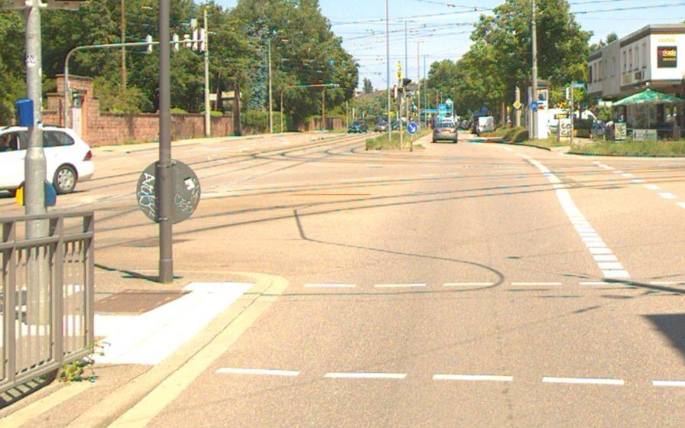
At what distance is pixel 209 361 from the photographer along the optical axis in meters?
8.35

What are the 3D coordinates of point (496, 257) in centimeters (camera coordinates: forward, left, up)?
(1382, -173, -47)

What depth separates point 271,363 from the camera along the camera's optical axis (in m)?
8.23

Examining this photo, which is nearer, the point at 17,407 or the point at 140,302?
the point at 17,407

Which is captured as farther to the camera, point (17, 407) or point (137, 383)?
point (137, 383)

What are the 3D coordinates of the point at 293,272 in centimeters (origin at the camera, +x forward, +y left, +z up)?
(1291, 50, -57)

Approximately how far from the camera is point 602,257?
1361cm

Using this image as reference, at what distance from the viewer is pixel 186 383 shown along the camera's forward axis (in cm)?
759

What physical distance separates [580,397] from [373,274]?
5.74 m

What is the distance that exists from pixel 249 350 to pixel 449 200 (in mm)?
15340

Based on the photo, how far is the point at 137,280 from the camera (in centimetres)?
1223

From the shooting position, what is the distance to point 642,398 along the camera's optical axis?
22.7 feet

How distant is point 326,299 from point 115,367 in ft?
10.7

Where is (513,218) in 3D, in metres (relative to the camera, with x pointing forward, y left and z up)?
(19.22, -2.67, -0.08)

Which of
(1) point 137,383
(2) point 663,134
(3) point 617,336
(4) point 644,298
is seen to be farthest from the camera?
(2) point 663,134

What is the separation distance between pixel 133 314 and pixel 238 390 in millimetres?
3027

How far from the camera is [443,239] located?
16153 millimetres

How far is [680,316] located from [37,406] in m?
5.11

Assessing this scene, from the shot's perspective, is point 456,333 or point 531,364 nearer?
point 531,364

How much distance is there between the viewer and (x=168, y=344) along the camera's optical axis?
884 centimetres

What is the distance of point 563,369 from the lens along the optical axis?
25.4 ft

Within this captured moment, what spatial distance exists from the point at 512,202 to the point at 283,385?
15943 mm

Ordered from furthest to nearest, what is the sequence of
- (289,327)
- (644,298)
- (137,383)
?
(644,298)
(289,327)
(137,383)
